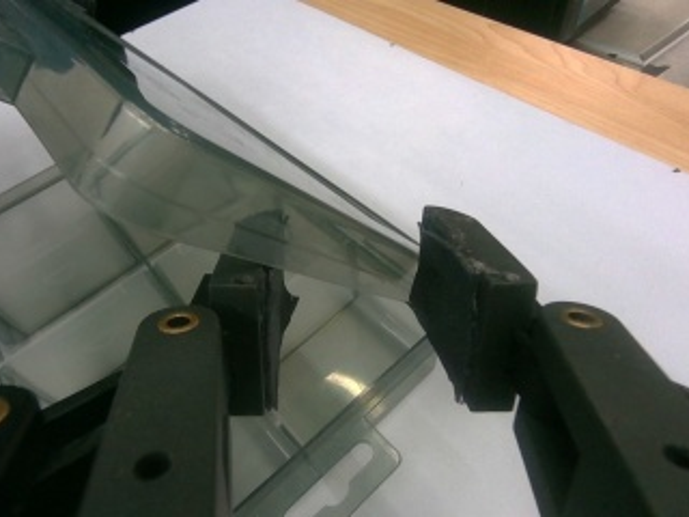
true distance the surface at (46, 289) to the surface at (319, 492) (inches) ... 6.3
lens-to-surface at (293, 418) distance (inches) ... 7.1
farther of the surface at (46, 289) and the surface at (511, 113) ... surface at (511, 113)
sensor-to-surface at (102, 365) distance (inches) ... 7.5
